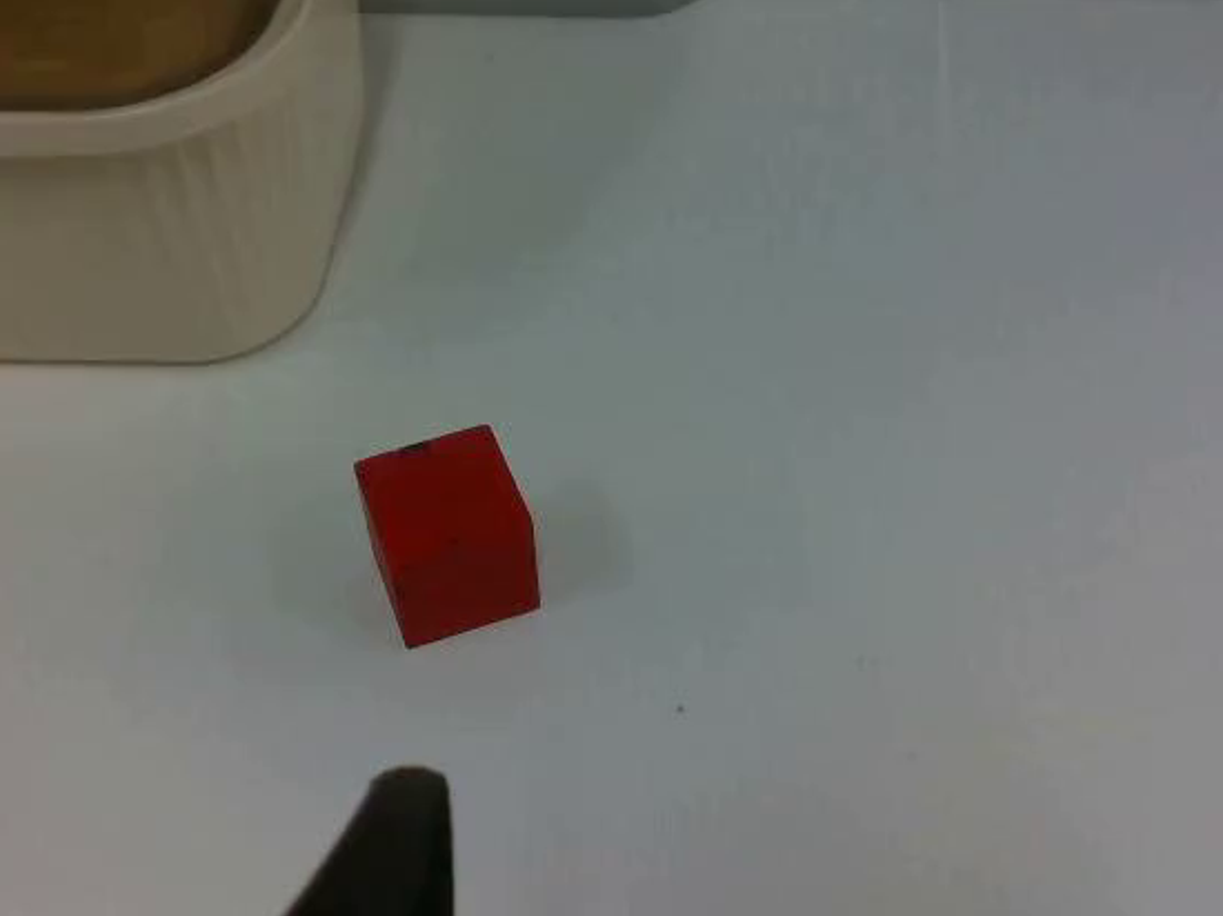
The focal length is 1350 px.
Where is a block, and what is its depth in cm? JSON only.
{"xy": [448, 532], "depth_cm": 41.6}
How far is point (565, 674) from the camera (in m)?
0.449
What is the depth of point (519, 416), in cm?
53.2
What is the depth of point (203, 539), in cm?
49.9
